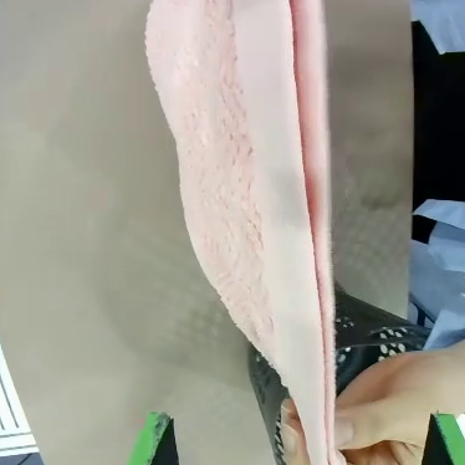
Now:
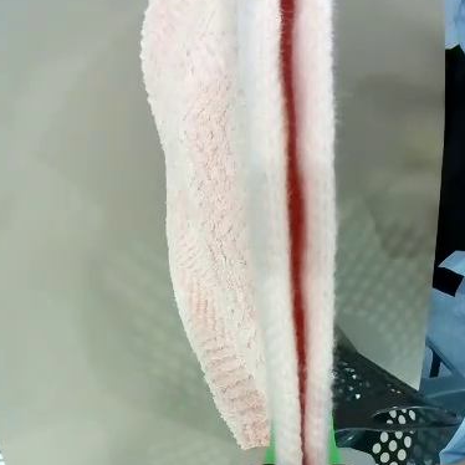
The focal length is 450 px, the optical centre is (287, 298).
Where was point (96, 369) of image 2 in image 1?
[115, 327]
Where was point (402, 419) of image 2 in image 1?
[391, 337]
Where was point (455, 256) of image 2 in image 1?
[427, 204]
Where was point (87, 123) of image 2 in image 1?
[98, 106]
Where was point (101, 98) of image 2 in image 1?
[109, 83]
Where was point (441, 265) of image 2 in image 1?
[416, 212]
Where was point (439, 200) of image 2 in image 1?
[411, 157]
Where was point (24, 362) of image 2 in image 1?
[48, 327]
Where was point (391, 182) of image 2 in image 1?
[367, 142]
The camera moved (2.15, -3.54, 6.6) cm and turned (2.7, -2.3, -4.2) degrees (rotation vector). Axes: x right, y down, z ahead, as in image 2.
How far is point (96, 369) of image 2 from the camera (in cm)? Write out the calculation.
Same point in image 1: (115, 327)
Lens distortion: too large to triangulate
Depth ≈ 48.9 cm
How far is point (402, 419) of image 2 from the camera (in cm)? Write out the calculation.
Same point in image 1: (391, 337)
Lens distortion: too large to triangulate
Depth ≈ 36.7 cm
